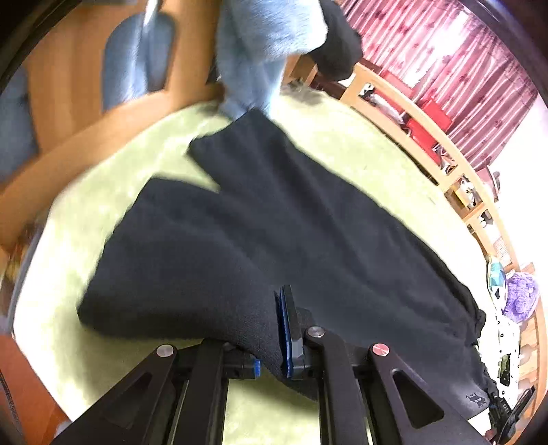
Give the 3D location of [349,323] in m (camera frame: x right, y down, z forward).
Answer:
(0.092, 0.100, 0.221)

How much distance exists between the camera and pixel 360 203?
388 millimetres

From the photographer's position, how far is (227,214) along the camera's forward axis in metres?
0.226

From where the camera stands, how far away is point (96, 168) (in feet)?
0.685

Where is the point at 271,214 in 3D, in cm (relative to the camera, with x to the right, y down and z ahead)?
(0.1, -3.3, 28.3)

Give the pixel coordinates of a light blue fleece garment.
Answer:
[260,44]

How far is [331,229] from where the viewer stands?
307 mm

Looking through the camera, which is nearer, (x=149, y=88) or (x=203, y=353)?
(x=203, y=353)

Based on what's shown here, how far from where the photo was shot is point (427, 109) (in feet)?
4.276

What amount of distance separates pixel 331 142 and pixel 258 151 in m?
0.298

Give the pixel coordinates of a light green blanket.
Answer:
(85, 260)

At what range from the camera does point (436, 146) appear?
4.856 feet

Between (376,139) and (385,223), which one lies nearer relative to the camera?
(385,223)

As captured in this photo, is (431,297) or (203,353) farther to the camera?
(431,297)

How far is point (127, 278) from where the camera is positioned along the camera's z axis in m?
0.131

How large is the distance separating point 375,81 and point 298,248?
0.905m

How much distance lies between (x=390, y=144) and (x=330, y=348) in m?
0.971

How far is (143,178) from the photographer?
242mm

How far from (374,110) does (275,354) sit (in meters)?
1.044
